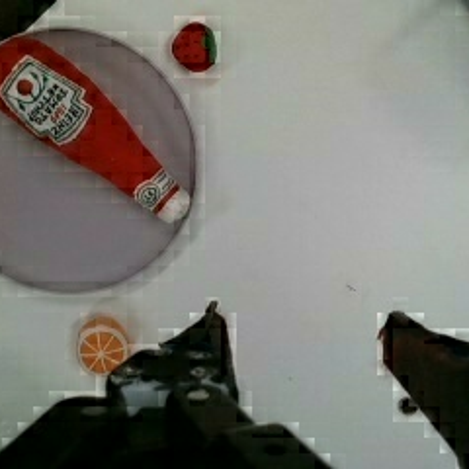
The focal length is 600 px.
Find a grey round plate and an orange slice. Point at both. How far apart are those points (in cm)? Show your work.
Grey round plate: at (59, 235), depth ≈ 49.1 cm
Orange slice: at (102, 344), depth ≈ 49.3 cm
Gap across the image ≈ 9.6 cm
Depth gap = 49.3 - 49.1 = 0.2 cm
Straight-line distance = √(gap across the image² + depth gap²) = √(9.6² + 0.2²) = 9.6 cm
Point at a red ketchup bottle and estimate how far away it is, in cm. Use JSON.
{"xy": [81, 122], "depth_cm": 45.0}
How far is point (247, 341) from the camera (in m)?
0.49
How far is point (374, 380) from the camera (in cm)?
49.5
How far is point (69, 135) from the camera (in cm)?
45.2
